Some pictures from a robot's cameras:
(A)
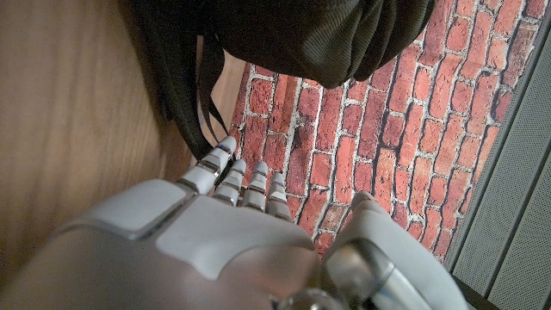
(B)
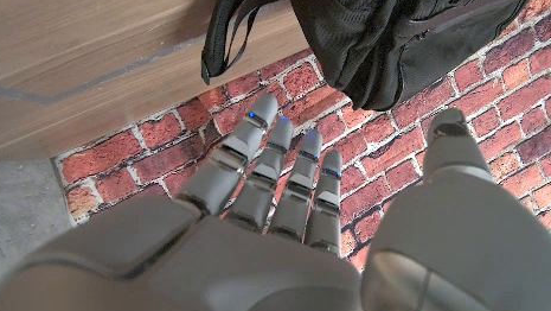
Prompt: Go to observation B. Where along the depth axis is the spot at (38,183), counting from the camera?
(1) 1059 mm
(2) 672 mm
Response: (2) 672 mm

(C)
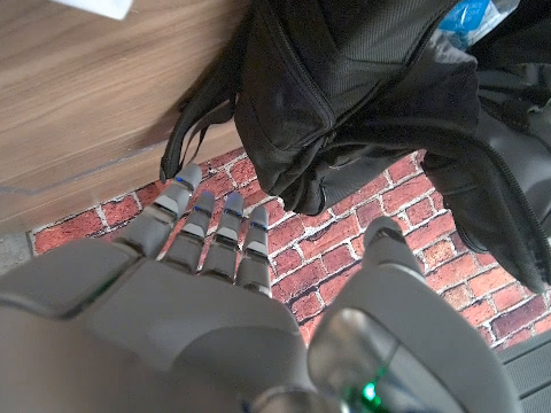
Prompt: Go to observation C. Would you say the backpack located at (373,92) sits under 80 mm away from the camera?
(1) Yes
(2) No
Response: (2) No

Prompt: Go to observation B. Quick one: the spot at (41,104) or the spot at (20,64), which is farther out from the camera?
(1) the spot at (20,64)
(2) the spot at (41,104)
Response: (2) the spot at (41,104)

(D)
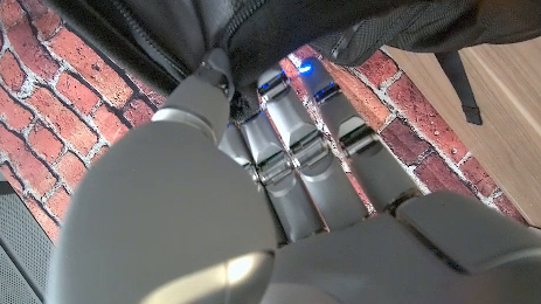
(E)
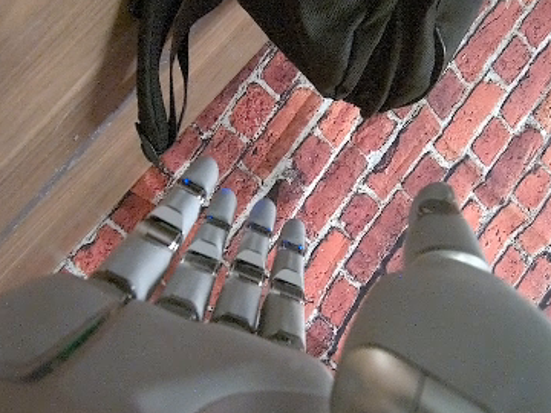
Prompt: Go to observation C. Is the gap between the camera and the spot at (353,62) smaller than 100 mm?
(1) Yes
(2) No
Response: (2) No

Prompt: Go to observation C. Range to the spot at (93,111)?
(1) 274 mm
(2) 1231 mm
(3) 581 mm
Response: (1) 274 mm

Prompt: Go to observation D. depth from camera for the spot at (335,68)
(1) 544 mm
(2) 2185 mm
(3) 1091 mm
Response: (1) 544 mm

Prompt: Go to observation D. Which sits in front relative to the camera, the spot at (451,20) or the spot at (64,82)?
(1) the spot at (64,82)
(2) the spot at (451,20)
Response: (2) the spot at (451,20)

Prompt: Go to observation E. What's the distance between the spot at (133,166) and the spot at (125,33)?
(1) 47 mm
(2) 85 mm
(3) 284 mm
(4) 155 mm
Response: (3) 284 mm

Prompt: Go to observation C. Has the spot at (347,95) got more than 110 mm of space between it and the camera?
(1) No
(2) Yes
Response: (2) Yes

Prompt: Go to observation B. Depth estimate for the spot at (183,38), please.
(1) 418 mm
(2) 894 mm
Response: (1) 418 mm

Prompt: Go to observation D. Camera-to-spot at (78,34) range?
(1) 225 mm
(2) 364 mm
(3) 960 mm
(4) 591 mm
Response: (4) 591 mm

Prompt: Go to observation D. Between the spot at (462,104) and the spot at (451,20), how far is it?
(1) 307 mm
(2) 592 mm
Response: (1) 307 mm

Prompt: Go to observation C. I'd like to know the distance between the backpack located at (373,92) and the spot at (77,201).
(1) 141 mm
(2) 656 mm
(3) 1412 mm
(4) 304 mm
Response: (2) 656 mm

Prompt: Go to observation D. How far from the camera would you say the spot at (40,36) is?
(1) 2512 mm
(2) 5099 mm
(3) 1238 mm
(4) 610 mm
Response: (4) 610 mm

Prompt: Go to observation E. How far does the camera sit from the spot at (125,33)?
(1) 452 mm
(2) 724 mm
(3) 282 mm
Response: (3) 282 mm

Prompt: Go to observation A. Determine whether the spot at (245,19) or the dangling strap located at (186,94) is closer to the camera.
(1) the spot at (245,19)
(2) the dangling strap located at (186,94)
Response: (1) the spot at (245,19)

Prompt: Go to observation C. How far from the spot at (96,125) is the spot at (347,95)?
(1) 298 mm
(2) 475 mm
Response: (1) 298 mm

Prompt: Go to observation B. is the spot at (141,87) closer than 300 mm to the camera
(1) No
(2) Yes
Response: (1) No

